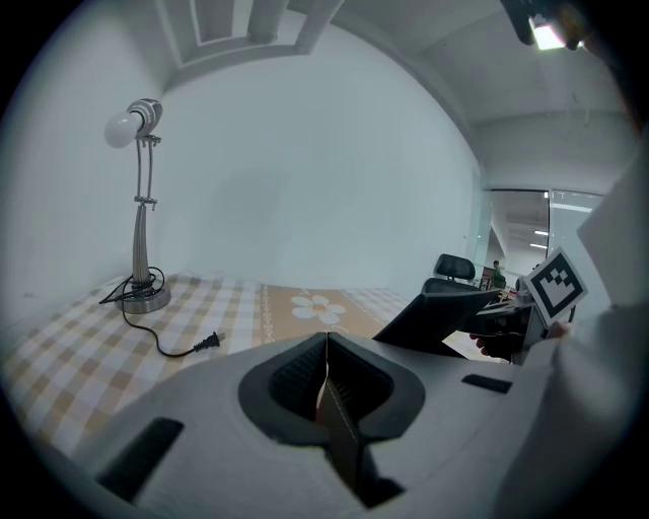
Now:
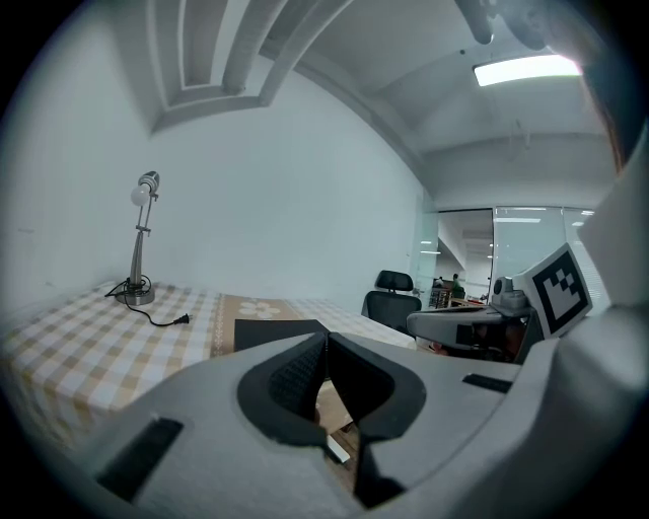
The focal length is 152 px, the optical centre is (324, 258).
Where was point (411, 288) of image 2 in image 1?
[472, 276]
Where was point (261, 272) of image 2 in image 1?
[314, 255]
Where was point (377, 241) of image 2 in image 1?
[440, 220]
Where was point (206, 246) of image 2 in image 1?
[240, 222]
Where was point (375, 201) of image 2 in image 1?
[438, 171]
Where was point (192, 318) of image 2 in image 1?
[224, 337]
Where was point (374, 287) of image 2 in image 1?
[433, 273]
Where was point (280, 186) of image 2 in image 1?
[335, 142]
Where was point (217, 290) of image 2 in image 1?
[257, 280]
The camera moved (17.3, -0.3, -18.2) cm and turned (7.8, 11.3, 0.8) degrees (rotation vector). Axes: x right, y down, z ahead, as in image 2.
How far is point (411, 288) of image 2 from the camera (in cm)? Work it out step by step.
In image 1: (472, 276)
Lens distortion: too large to triangulate
Estimated depth ≈ 130.4 cm
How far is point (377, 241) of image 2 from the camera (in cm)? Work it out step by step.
In image 1: (440, 220)
Lens distortion: too large to triangulate
Estimated depth ≈ 131.8 cm
